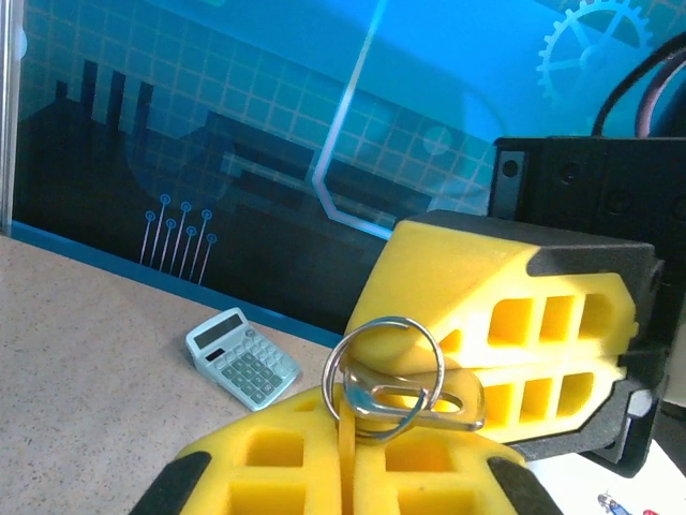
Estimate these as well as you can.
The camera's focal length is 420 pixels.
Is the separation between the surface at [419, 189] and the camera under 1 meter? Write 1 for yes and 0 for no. 1
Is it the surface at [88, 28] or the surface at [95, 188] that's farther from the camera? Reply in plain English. It's the surface at [95, 188].
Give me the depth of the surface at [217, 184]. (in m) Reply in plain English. About 0.682 meters.
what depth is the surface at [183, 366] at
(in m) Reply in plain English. Its depth is about 0.561 meters.
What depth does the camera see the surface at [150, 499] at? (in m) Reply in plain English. About 0.053 meters from the camera.
